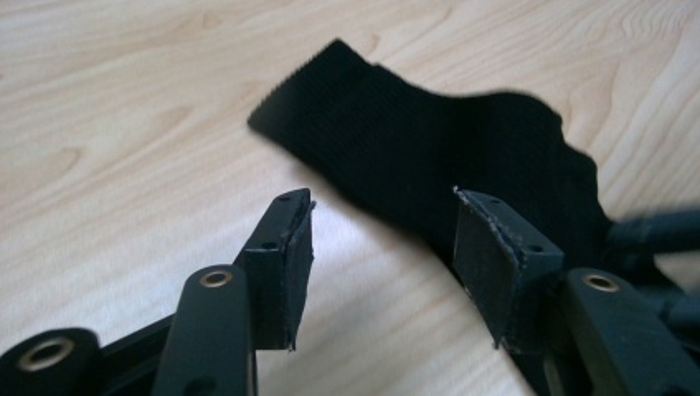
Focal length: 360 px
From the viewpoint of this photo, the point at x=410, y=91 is 0.19 m away.
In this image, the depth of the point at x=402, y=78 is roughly 0.19 m.
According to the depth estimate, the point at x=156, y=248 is 0.14 m from the camera.
